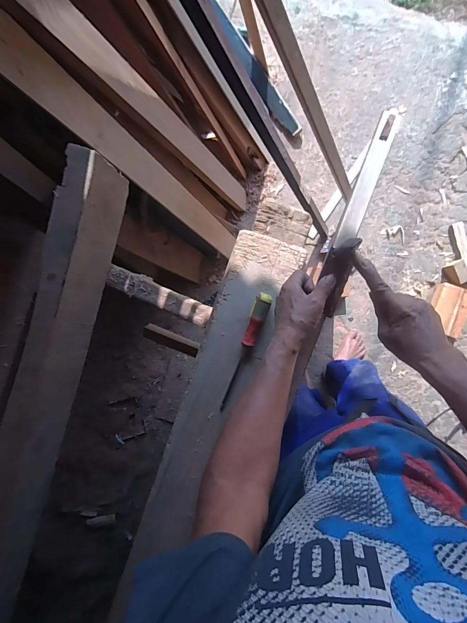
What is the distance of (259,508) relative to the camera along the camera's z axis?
30.2cm

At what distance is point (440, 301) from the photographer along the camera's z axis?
3.793 ft

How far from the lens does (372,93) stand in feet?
4.241

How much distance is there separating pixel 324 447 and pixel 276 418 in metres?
0.072

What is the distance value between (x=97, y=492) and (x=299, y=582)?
127.7 centimetres

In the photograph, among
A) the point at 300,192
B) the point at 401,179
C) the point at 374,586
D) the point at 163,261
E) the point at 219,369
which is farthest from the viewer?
the point at 401,179

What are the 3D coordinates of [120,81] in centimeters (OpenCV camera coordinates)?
(-23.0, -47.1, 73.4)

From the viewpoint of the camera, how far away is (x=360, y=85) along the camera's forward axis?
4.267 feet

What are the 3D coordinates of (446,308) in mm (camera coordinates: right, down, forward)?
(833, -6, 1146)

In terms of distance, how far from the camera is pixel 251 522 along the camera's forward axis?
282 mm

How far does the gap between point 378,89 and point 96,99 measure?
1.124 metres

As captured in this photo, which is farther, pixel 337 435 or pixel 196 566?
pixel 337 435

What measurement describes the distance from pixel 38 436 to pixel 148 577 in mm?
538

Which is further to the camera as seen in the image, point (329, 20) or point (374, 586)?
point (329, 20)

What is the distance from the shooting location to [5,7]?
566 mm

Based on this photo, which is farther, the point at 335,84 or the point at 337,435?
the point at 335,84

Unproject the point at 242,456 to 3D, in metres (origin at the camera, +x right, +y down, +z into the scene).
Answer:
(0.011, 0.168, 0.335)

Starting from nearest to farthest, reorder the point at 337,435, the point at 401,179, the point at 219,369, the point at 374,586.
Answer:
1. the point at 374,586
2. the point at 337,435
3. the point at 219,369
4. the point at 401,179

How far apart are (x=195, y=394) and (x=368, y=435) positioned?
0.342m

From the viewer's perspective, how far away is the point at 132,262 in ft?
4.121

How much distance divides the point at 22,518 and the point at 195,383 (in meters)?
0.502

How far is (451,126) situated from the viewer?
123.1 centimetres

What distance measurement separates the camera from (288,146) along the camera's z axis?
4.364 feet
